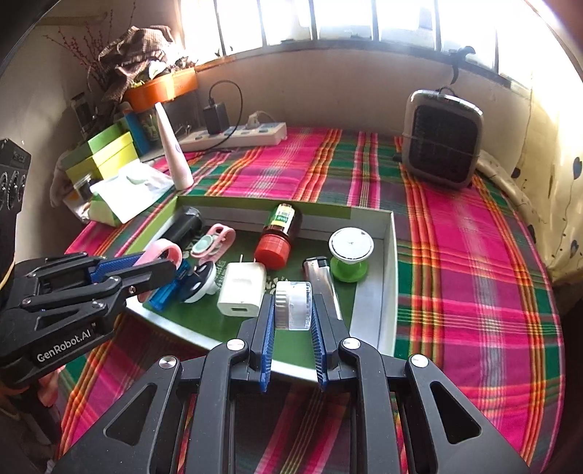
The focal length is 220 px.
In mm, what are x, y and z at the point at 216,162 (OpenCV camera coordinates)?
(-136, -153, 382)

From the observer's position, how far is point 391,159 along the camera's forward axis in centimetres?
33.5

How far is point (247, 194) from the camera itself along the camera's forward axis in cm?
28.8

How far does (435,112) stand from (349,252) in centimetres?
23.5

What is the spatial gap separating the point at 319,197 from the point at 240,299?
164 millimetres

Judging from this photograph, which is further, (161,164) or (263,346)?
(161,164)

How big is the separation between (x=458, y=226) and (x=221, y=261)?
271 mm

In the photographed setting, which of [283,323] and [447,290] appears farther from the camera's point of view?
[447,290]

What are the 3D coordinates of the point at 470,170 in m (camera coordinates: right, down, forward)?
(0.251, -0.104, 0.223)

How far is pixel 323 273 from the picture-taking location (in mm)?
175

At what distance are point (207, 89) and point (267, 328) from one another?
717 mm

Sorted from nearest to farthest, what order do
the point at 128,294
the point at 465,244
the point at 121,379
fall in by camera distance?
the point at 128,294 → the point at 121,379 → the point at 465,244

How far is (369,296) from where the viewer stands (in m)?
0.168

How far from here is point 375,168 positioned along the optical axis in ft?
1.021

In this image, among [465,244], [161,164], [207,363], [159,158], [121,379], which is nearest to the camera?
[207,363]

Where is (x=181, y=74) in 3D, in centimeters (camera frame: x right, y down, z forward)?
(-30.8, -48.5, 44.4)

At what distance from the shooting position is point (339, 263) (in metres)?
0.179

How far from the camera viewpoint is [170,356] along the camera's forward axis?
66 mm

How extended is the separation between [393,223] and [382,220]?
0.019 metres

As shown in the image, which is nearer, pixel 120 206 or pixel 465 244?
pixel 465 244

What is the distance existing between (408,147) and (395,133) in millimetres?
200

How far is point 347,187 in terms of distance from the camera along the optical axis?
0.279 meters

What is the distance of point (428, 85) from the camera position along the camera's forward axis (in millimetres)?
309
